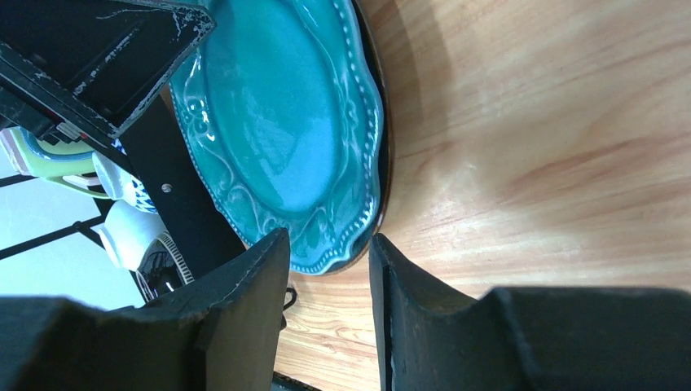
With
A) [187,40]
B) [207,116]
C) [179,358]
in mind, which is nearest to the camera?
[179,358]

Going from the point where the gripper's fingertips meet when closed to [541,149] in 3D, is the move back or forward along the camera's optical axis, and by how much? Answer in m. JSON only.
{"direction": "back", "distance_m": 0.019}

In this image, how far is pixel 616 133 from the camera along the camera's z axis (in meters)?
0.113

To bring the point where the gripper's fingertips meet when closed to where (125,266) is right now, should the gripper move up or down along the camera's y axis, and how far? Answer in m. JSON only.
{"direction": "down", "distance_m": 0.071}

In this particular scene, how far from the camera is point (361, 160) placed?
16.5cm

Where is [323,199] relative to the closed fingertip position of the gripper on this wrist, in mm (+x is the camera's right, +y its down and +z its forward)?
(-5, -15, 58)

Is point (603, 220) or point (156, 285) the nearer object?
point (603, 220)

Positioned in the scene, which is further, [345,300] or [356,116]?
[345,300]

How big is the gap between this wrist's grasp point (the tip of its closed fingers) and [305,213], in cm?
7.5

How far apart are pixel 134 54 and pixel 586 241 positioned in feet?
0.698

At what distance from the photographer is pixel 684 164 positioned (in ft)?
0.342

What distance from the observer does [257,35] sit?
197mm

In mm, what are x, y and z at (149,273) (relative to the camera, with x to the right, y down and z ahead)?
(-203, 84, 365)

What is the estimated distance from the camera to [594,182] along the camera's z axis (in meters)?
0.122

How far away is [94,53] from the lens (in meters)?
0.156

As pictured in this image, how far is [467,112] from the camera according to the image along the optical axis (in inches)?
5.76

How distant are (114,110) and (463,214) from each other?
17.4 centimetres

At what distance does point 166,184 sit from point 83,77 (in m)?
0.146

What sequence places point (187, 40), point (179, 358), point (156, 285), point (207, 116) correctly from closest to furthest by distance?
point (179, 358) < point (187, 40) < point (207, 116) < point (156, 285)

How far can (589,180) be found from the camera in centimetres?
12.3

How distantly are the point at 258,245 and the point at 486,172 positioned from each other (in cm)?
9.9

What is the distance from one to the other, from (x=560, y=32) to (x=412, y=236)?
0.374ft

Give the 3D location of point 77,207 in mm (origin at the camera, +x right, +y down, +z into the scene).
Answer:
(-378, 20, 494)

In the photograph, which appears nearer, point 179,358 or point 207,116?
point 179,358

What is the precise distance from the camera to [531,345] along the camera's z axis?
31 millimetres

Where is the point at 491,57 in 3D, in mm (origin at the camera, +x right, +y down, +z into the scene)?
(57, -52, 132)

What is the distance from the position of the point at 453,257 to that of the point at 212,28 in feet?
0.578
